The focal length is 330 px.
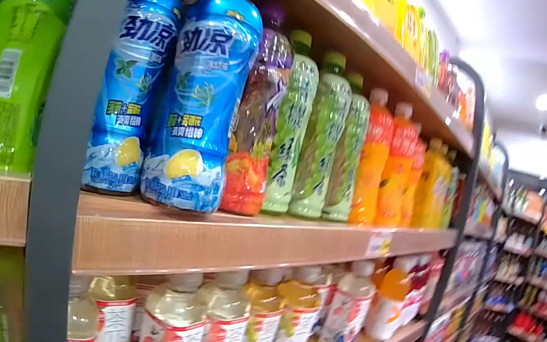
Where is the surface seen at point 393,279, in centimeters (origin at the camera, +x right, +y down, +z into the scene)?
(26.2, 22.0, 63.0)

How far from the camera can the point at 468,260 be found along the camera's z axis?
1.156 meters

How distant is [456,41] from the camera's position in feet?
5.486

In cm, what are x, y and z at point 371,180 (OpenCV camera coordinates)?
(14.9, 1.2, 48.2)

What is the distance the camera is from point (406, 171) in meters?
0.522

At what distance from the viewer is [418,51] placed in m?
0.497

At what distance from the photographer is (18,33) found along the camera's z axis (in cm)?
14.4

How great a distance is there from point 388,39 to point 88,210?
38.0 cm

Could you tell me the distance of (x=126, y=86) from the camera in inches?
8.49

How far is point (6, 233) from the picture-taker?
0.141 m

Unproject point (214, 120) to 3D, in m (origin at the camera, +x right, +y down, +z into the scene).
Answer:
(-0.042, -0.037, 0.233)

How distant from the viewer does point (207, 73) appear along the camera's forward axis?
0.227 metres

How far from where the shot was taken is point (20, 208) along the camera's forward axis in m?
0.147
